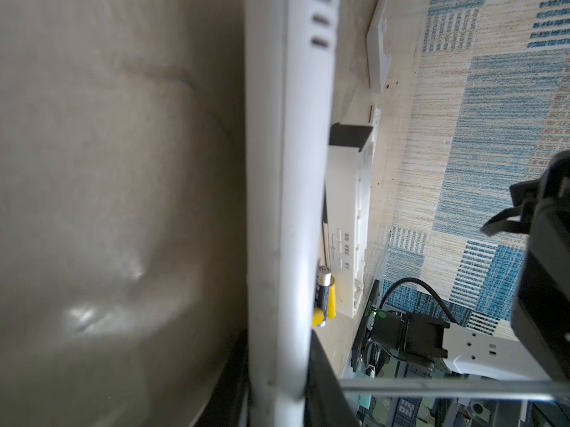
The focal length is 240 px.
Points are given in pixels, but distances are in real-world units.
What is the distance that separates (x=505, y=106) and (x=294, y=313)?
702 millimetres

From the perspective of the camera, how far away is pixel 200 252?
0.223 feet

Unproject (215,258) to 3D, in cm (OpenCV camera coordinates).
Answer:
(-2.2, 1.3, 7.4)

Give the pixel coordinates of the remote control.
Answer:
(288,221)

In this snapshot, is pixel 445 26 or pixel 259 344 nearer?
pixel 259 344

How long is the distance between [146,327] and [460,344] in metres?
0.497

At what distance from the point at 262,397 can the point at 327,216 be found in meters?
0.096

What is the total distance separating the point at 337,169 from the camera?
0.405ft

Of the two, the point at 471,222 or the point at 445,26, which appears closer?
the point at 445,26

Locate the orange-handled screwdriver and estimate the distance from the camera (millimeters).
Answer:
[447, 392], 120 millimeters

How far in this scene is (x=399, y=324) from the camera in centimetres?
46.6

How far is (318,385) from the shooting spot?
67 mm

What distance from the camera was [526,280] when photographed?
123mm

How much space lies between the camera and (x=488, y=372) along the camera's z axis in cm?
37.0

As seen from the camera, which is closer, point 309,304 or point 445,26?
point 309,304

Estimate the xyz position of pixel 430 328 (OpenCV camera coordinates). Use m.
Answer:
(0.256, 0.189, 0.436)

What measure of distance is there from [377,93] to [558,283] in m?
0.182

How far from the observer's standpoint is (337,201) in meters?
0.136

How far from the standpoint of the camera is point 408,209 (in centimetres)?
70.2
